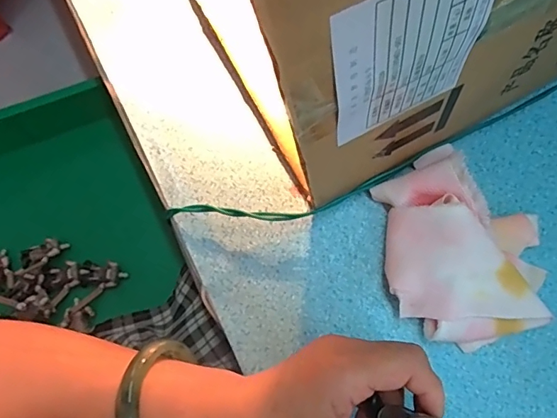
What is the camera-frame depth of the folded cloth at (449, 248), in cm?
33.7
